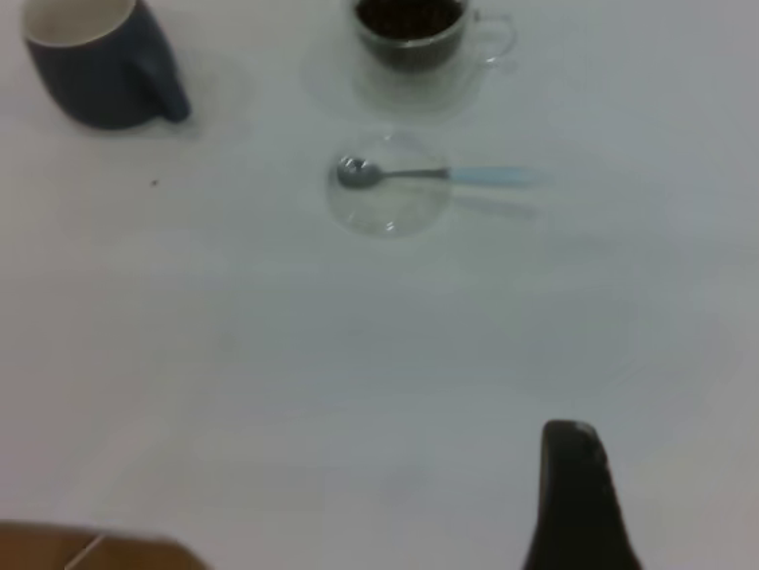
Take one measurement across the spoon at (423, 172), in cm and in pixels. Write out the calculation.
Physical size ≈ 13.8 cm
Endpoints: (336, 172), (533, 172)
Apparent size = 533 − 336 = 197 px
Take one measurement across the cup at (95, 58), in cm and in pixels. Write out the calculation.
Physical size ≈ 8.8 cm
Endpoints: (43, 83), (160, 29)
Apparent size = √((160 − 43)² + (83 − 29)²) = 129 px
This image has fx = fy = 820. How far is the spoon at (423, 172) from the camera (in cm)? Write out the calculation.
Distance from the camera = focal length × physical size / apparent size = 820 × 13.8 / 197 = 57.4 cm
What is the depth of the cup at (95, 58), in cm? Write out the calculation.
Distance from the camera = focal length × physical size / apparent size = 820 × 8.8 / 129 = 55.9 cm
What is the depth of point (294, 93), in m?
0.614
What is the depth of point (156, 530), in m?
0.456
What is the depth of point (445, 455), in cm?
47.1
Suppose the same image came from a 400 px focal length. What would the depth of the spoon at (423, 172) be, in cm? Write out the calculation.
Distance from the camera = focal length × physical size / apparent size = 400 × 13.8 / 197 = 28.0 cm
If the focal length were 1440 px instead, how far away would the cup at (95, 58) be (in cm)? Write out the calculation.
Distance from the camera = focal length × physical size / apparent size = 1440 × 8.8 / 129 = 98.2 cm
